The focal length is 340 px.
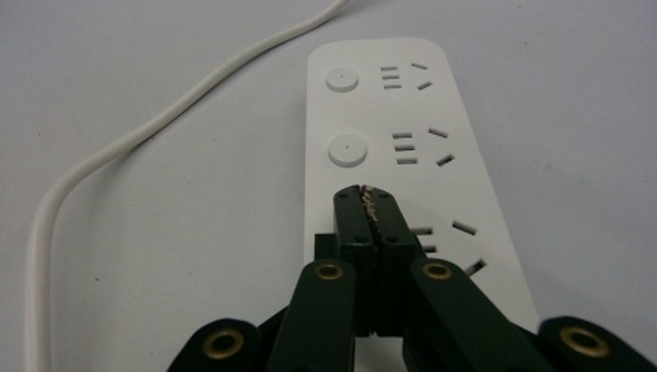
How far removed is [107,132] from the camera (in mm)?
186

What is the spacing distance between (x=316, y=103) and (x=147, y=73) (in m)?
0.13

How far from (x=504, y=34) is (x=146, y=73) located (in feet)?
0.76

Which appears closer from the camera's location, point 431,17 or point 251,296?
point 251,296

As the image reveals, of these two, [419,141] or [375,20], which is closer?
[419,141]

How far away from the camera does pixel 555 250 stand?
136 millimetres

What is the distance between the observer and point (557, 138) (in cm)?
16.8

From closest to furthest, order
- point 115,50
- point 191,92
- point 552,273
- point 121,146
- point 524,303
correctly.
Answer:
point 524,303
point 552,273
point 121,146
point 191,92
point 115,50

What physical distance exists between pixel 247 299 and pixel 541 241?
0.399ft

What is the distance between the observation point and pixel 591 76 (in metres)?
0.19

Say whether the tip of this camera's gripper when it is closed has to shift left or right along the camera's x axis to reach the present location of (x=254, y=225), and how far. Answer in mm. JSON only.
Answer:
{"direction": "left", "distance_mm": 41}

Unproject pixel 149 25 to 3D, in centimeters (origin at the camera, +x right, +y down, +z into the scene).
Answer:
(-13.1, -11.7, 24.5)

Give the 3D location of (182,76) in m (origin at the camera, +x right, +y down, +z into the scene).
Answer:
(-0.091, -0.068, 0.210)

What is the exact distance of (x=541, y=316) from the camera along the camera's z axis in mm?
122

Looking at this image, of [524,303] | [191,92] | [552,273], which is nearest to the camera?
[524,303]

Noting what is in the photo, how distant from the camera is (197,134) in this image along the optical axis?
182 mm

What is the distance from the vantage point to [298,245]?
142 millimetres

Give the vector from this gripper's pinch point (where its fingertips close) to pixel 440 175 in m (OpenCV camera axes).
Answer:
(0.032, -0.010, 0.009)

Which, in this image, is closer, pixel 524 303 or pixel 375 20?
pixel 524 303

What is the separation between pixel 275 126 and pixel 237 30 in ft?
0.33

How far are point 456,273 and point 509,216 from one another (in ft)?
0.31

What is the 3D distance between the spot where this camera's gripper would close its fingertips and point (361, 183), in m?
0.01

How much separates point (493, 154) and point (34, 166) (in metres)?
0.23

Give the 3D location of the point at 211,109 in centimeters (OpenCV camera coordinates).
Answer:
(-6.6, -4.3, 19.2)

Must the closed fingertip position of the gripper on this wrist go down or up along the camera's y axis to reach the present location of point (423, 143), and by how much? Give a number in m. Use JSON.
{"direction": "up", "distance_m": 0.023}

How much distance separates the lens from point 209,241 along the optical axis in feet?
0.48

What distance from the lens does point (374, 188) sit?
11.5 centimetres
